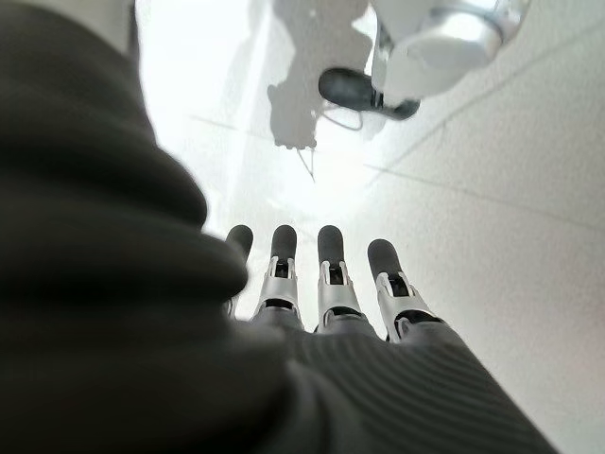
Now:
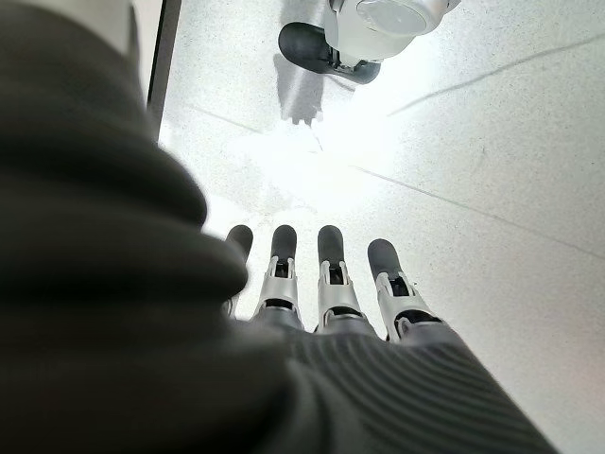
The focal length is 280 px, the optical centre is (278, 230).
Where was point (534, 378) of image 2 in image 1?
[531, 360]
